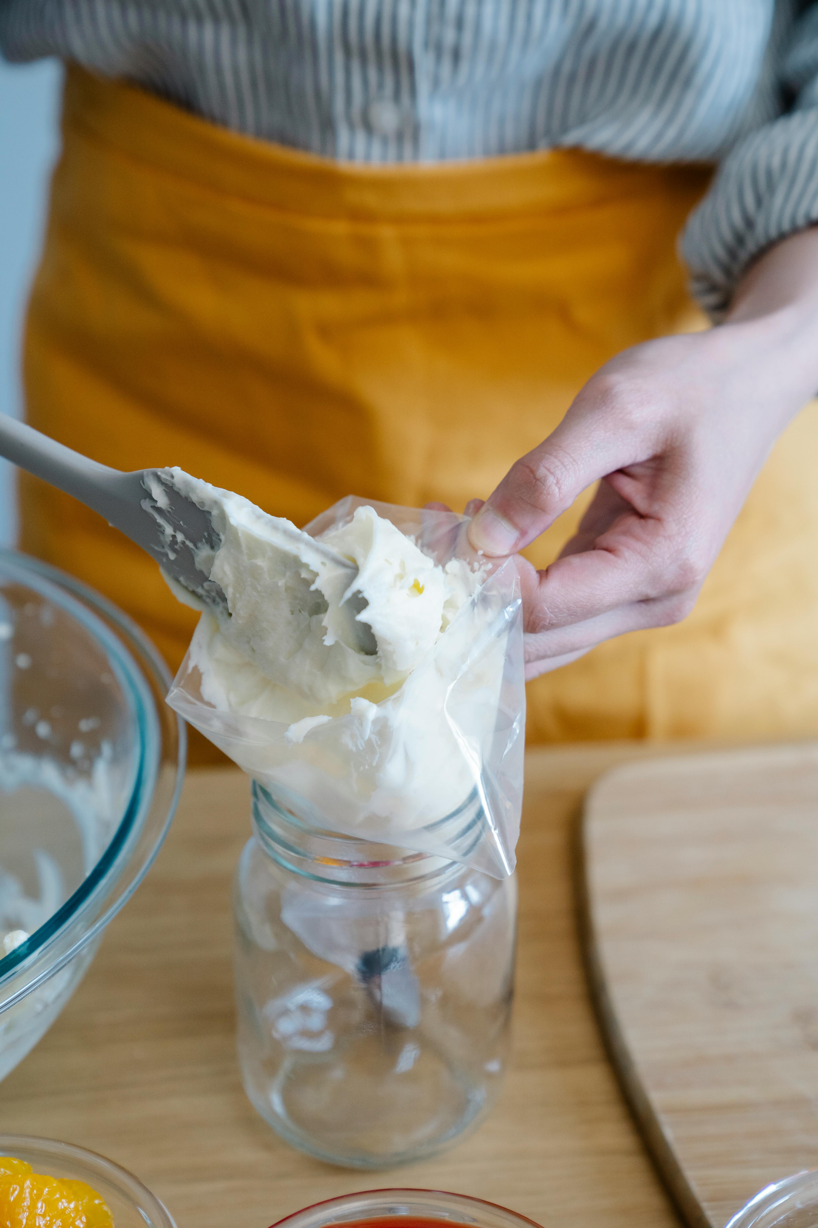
From one end to the other, the jar rim at [350, 849] is roughly 7.1 cm.
Side to side, the width of the glass jar at [367, 989] is about 10.1 cm.
The distance between the lens and the clear plastic piping bag at [411, 732] is 45.6 cm.
The jar rim at [350, 849] and the clear plastic piping bag at [411, 732] are 5.6 cm apart.
The jar rim at [350, 849] appears at a camera distance of 48.8 cm.
